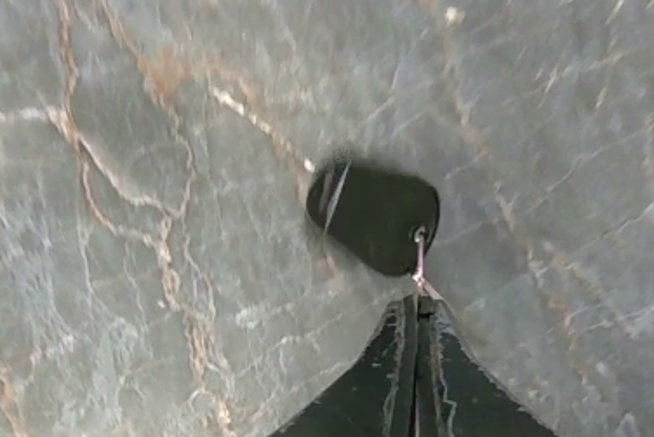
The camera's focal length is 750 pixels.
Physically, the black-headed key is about 0.04 meters in length.
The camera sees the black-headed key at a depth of 0.19 meters.
